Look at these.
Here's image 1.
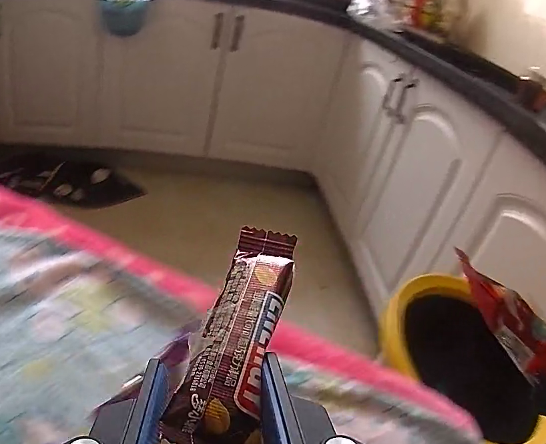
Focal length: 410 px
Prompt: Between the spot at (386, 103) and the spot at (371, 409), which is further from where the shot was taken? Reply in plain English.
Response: That would be the spot at (386, 103).

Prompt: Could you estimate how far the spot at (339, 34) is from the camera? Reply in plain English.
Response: Close to 132.9 cm.

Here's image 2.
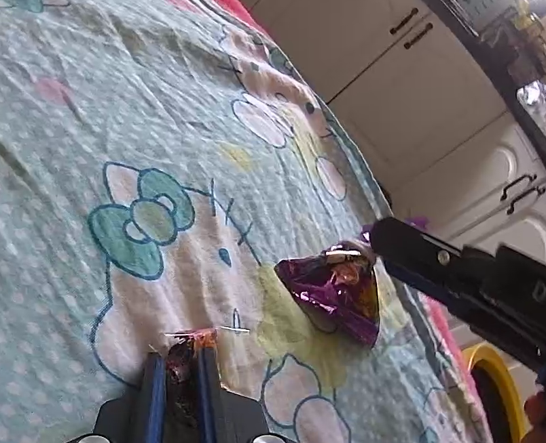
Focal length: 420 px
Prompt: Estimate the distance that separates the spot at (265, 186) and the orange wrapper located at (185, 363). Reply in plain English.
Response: ~10.0 cm

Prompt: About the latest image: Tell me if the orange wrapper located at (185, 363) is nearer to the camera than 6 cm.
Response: No

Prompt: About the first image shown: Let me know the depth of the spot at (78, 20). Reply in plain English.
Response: Looks like 113.3 cm.

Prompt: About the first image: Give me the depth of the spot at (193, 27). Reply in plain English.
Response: Somewhere near 123.7 cm.

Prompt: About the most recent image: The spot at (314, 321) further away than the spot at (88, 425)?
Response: Yes

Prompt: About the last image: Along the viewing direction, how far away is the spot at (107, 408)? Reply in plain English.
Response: Estimated at 8.6 cm.

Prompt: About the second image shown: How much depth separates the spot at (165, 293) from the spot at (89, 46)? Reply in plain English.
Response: Around 3.8 cm, I think.

